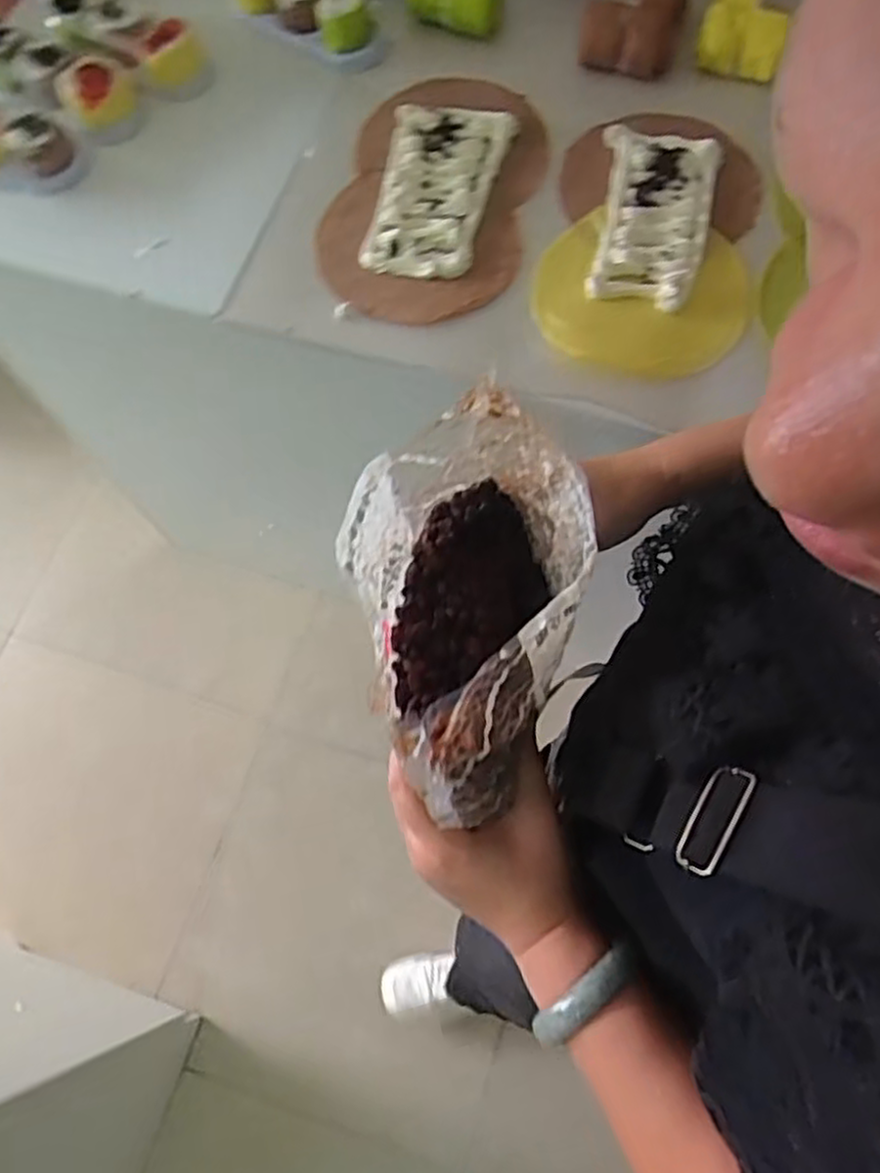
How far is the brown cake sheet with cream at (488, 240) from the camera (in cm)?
81.4
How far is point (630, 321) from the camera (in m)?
0.741
